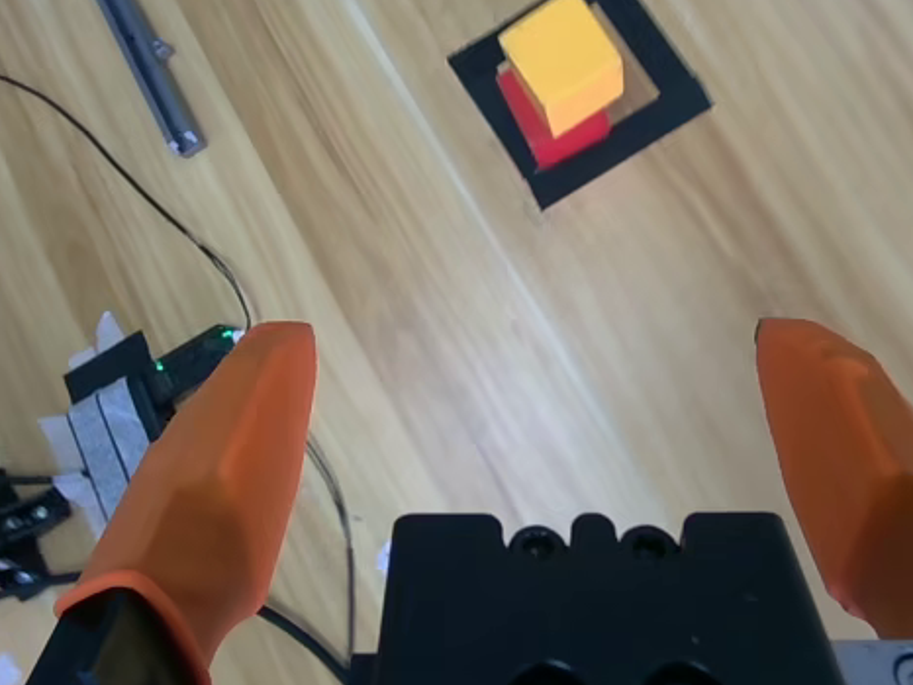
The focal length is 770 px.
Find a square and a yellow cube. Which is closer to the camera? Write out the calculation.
Square: pixel (678, 100), depth ≈ 39.4 cm
Yellow cube: pixel (557, 47), depth ≈ 32.6 cm
Compare the depths: 32.6 < 39.4
Closer: yellow cube
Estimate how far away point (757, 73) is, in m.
0.388
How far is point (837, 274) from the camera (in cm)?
37.0
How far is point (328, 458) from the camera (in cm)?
40.8
